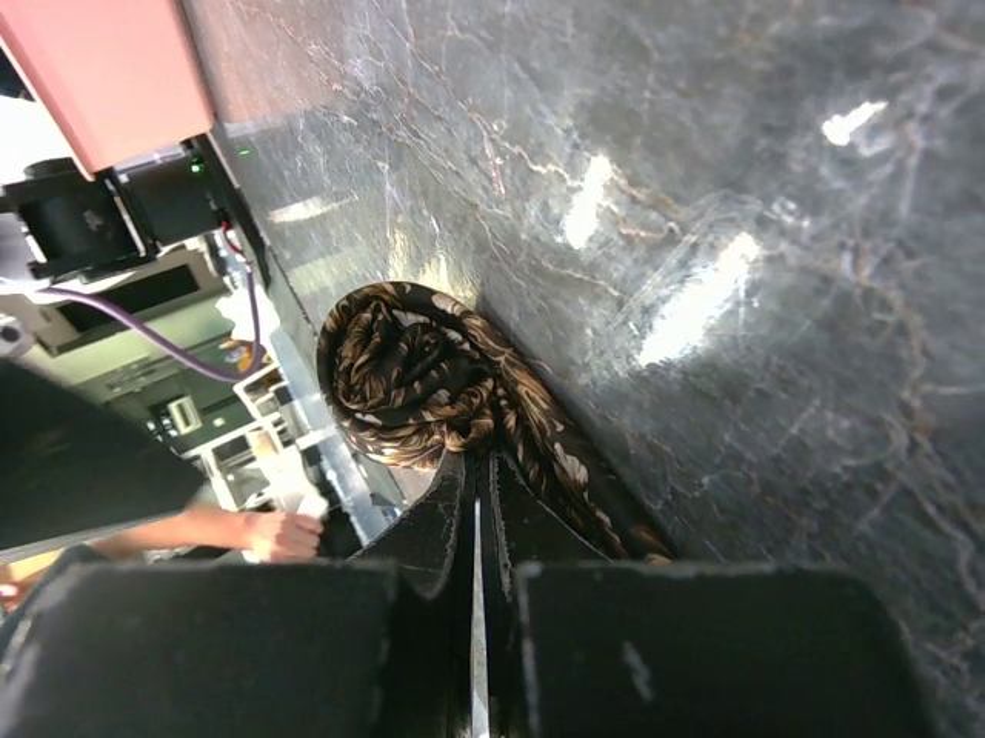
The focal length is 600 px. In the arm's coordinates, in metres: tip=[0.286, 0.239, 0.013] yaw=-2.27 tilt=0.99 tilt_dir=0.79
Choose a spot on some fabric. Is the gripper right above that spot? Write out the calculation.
Fabric: at (422, 380)
Going straight down, the gripper lands at: (508, 439)
Offset right in the picture ≈ -0.009 m
Offset up in the picture ≈ 0.024 m
Picture right, in the arm's axes = (cos(yaw), sin(yaw)) = (cos(-2.27), sin(-2.27)) = (-0.644, -0.765)
Picture up, in the arm's axes = (-sin(yaw), cos(yaw)) = (0.765, -0.644)
Move = offset right · picture right + offset up · picture up = -0.009 · (-0.644, -0.765) + 0.024 · (0.765, -0.644) = (0.024, -0.009) m
Target = tip + move = (0.286, 0.239) + (0.024, -0.009) = (0.310, 0.230) m
Distance to move = √(0.024² + (-0.009)²) = 0.026 m
Lined up (within 0.02 m)? 0.026 ≥ 0.02, so no
